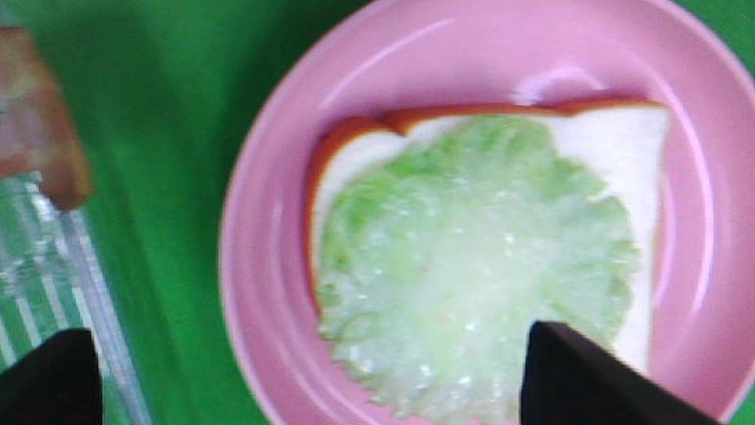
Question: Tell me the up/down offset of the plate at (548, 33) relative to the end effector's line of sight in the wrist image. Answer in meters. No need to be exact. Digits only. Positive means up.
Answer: 0.04

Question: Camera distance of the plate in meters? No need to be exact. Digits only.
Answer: 0.25

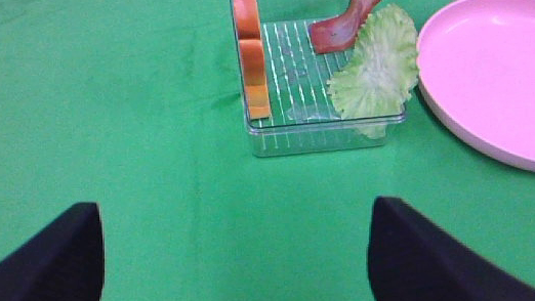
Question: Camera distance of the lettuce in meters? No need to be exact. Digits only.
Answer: 0.46

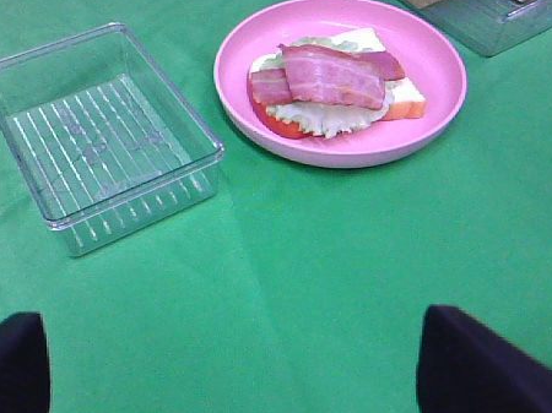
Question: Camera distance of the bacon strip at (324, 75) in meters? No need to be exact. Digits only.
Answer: 0.47

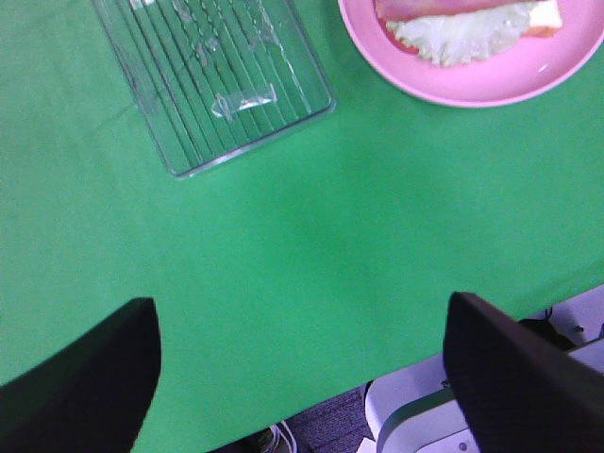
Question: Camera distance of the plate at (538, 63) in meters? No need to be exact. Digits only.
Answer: 0.37

